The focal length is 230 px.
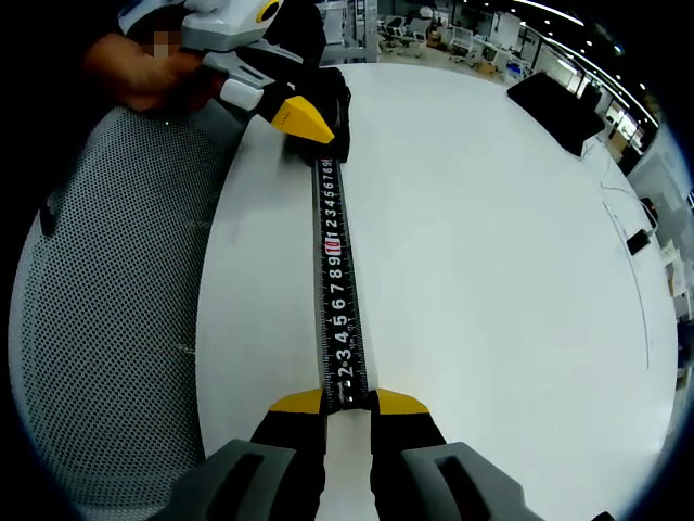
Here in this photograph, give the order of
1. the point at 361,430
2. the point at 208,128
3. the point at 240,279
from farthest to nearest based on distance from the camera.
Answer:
1. the point at 208,128
2. the point at 240,279
3. the point at 361,430

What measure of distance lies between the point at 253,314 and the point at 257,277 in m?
0.027

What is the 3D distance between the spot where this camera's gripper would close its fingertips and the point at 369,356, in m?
0.017

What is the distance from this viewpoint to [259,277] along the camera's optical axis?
0.502 feet

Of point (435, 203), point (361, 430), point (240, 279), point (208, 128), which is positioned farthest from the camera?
point (208, 128)

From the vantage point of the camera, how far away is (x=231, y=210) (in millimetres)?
178

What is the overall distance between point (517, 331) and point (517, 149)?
0.259 m

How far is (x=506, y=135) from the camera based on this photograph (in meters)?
0.232

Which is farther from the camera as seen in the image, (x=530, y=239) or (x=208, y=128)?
(x=208, y=128)

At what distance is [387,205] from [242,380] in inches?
6.49

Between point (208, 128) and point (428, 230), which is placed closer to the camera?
point (428, 230)

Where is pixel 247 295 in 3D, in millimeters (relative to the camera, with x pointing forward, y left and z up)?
(148, 69, -14)

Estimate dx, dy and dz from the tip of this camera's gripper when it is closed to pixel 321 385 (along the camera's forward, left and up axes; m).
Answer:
(-0.011, 0.019, 0.002)

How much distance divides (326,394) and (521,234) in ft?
0.663

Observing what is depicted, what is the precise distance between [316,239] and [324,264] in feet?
0.079

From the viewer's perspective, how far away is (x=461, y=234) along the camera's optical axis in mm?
163

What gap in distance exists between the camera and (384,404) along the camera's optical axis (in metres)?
0.088

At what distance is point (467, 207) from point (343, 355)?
6.21 inches

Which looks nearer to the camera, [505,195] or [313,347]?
[313,347]

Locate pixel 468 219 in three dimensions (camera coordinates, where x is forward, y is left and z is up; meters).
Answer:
(0.169, -0.100, 0.046)

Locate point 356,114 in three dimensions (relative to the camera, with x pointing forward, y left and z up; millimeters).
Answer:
(233, -10, 198)

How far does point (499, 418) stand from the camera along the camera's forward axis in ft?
0.360

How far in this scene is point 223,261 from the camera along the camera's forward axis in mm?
159

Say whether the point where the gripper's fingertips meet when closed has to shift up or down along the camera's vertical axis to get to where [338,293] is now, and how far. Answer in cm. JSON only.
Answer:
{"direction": "up", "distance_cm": 5.2}

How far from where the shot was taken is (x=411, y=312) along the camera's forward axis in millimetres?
142

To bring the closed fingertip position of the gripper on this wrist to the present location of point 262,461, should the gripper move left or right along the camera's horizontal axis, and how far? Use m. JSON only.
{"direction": "left", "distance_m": 0.029}

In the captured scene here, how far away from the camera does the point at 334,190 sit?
16.3 cm
